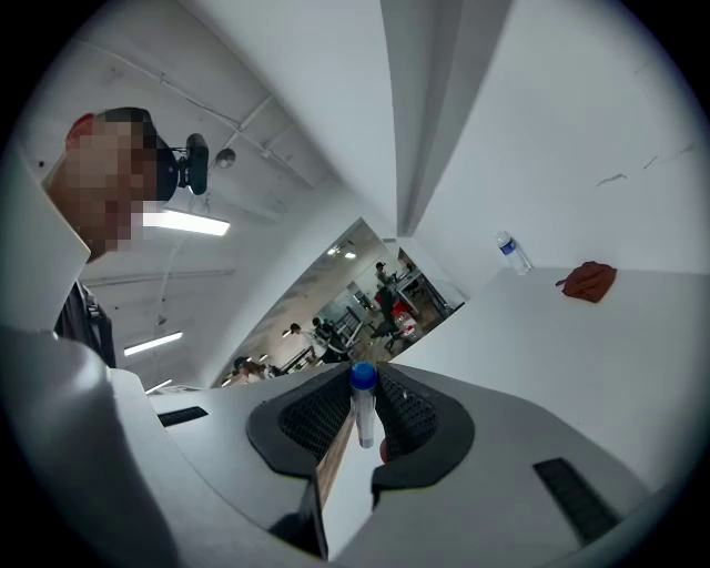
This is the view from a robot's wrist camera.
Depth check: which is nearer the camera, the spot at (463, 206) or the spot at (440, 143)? The spot at (440, 143)
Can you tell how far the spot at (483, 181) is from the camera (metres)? Roughly 0.445 meters
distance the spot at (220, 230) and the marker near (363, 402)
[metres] Roughly 2.254 meters
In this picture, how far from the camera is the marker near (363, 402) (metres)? Roughly 0.097 meters
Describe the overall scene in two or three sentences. A fisheye view looks past a gripper into a bright indoor workspace with white walls and ceiling lights. A person wearing a cap with a device attached to it is on the left, and a bottle and a reddish-brown cloth rest on a white surface on the right. In the background, other people are working among desks and equipment.
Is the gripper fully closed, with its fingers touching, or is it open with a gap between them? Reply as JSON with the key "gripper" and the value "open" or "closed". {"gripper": "open"}
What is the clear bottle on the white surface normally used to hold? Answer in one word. Water
